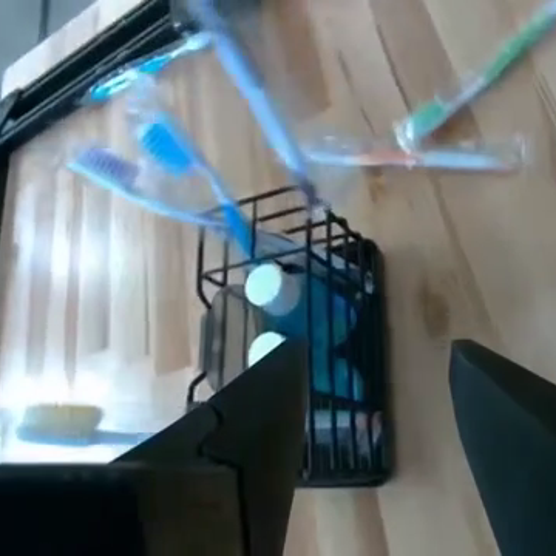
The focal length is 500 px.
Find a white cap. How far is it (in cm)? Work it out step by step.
Pixel: (271, 284)
Endpoints: (249, 276), (297, 302)
Size in pixels = sqrt((297 - 249)^2 + (302 - 276)^2) = 55 px
Physical size ≈ 2.8 cm
Distance = focal length * physical size / size in pixels = 500 * 2.8 / 55 = 25.5 cm
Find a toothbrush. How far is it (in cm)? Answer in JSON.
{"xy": [439, 108], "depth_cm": 34.7}
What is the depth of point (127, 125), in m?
0.55
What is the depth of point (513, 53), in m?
0.34
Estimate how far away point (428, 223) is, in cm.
33.8
